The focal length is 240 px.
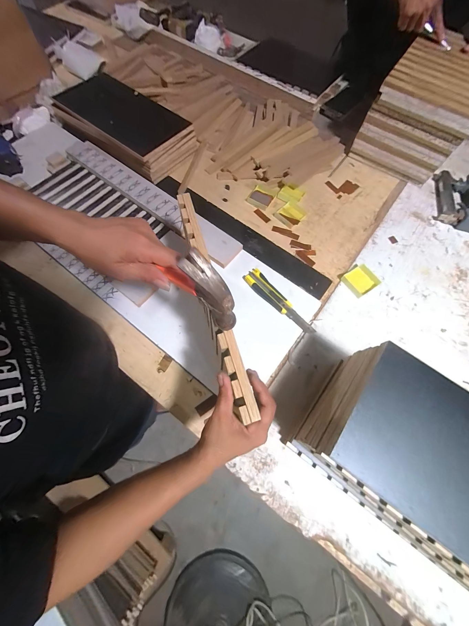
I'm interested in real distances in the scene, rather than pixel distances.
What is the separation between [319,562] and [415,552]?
1.014 meters

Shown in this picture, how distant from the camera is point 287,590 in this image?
3.207 feet

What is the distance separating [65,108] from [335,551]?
44.77 inches

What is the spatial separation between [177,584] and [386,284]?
1380 millimetres

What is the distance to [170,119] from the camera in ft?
2.076

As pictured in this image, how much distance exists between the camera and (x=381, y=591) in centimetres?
37.4

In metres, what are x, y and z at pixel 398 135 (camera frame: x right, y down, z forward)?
(0.436, -0.472, 0.631)

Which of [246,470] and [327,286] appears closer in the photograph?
[246,470]

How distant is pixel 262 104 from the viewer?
784 mm

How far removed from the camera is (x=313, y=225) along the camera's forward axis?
64.2 cm

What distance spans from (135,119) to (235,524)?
58.96 inches

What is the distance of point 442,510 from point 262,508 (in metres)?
0.992

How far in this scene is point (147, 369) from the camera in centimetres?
48.6

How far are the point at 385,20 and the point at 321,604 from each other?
200.9 centimetres

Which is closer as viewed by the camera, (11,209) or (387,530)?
(11,209)

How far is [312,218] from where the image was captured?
647 millimetres

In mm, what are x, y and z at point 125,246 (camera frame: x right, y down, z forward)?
(-108, -66, 236)

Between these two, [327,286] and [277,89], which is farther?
[277,89]

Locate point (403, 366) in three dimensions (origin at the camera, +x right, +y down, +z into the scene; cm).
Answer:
(23.8, 7.6, 33.4)

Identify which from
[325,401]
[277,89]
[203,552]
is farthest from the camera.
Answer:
[203,552]

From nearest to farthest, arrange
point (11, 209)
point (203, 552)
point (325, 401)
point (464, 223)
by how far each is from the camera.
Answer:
point (11, 209), point (325, 401), point (464, 223), point (203, 552)

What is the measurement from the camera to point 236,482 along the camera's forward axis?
110.2 centimetres

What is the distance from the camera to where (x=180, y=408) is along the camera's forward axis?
0.464 m
